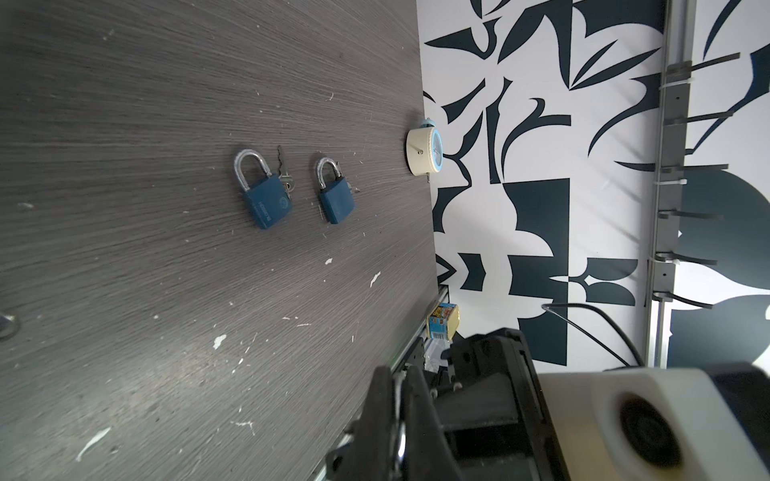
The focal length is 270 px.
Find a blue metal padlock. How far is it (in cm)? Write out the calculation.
Location: (266, 197)
Endpoints: (243, 195), (278, 178)
Apparent span = √((278 - 243)² + (195 - 178)²) = 39 px
Physical span ≈ 3.4 cm
Distance = focal length · physical span / apparent span = 270 · 3.4 / 39 = 23.5 cm
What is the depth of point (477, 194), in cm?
66.4
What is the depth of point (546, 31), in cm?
54.1
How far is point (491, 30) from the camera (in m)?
0.581
